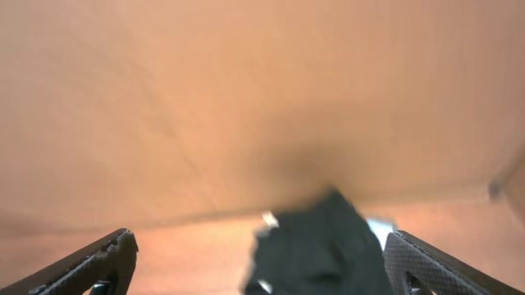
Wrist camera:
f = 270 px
[request] need the TCP aimed at the black garment at (317, 255), camera frame up or down?
[reply] down
[request] How much lateral travel brings the tool tip in line with the black garment at (317, 255), in inches? Use signs: + is right.
[reply] 3.4
[request] In the direction the gripper is pointing, how far off is the black garment at (317, 255), in inches?
[reply] 8.9
